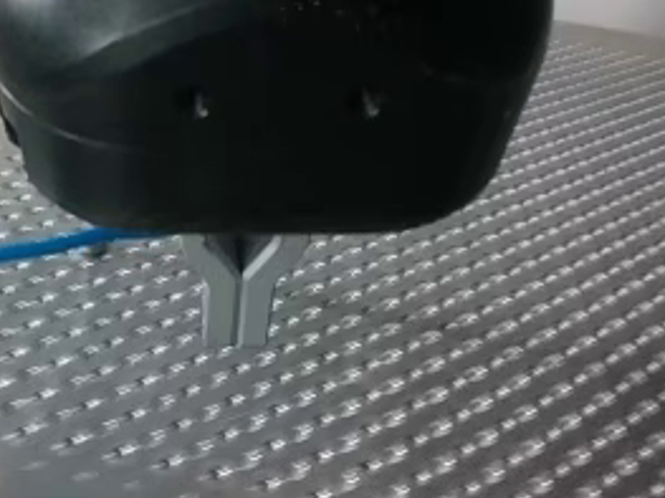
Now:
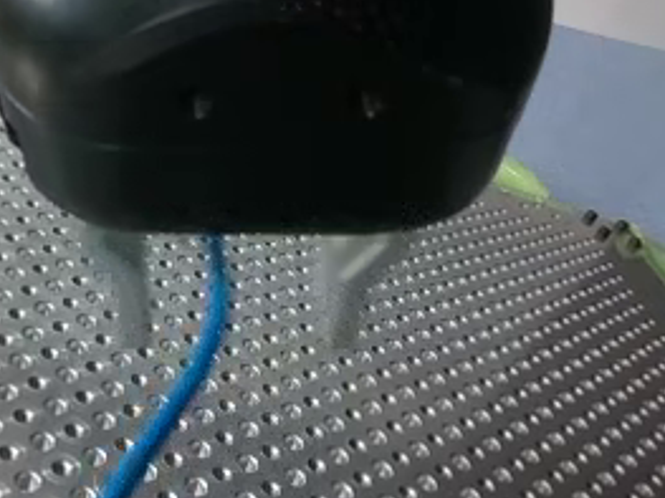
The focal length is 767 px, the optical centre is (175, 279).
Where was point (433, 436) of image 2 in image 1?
out of view
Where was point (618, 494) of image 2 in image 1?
out of view
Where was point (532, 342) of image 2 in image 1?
out of view
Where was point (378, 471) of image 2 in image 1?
out of view
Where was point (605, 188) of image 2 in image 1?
out of view
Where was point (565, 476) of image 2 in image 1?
out of view
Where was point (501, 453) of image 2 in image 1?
out of view
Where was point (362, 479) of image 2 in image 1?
out of view
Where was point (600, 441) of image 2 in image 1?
out of view
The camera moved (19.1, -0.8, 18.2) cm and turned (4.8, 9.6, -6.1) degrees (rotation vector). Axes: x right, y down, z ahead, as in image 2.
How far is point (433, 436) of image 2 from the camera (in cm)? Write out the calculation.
Same point in image 1: out of view, so can't triangulate
Estimated depth ≈ 36.3 cm
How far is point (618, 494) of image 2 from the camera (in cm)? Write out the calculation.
Same point in image 1: out of view, so can't triangulate
Estimated depth ≈ 36.7 cm
